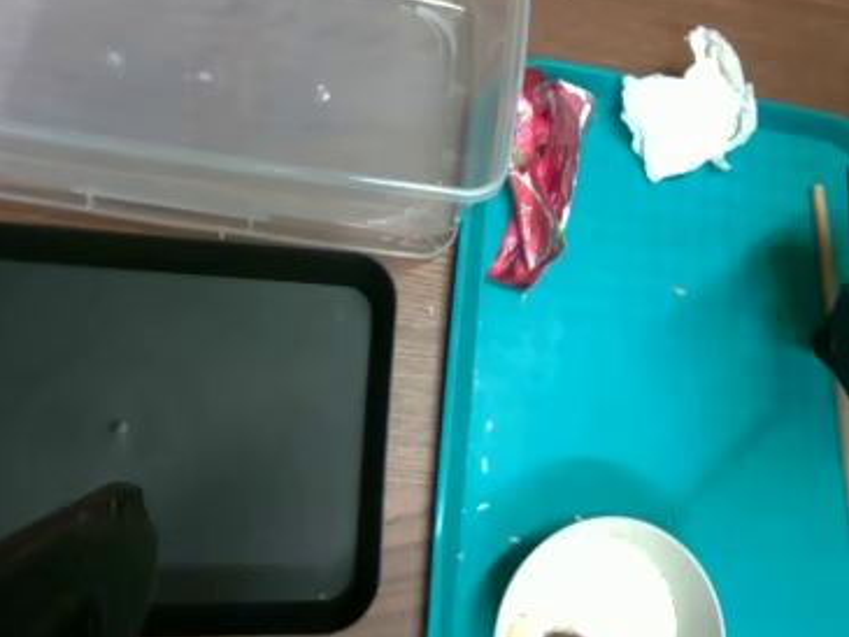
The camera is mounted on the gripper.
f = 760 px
how much further forward from the jaw tips to the crinkled red wrapper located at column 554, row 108
[centimeters]
=> 38.8 cm
Which way is the black tray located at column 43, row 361 from the fingertips, left or right, and how far (centimeters)?
=> Left: 24.2 cm
How do I get my jaws over to the bowl located at column 605, row 549? Need all three directions. [centimeters]
=> Right: 4.8 cm, down: 25.1 cm, forward: 22.8 cm
How far in front of the end effector tip, along its axis, is the black tray (centimeters)?
=> 24.8 cm
What lateral offset do the fingertips have to make up to be aligned with the crinkled red wrapper (centimeters)?
=> Right: 2.2 cm
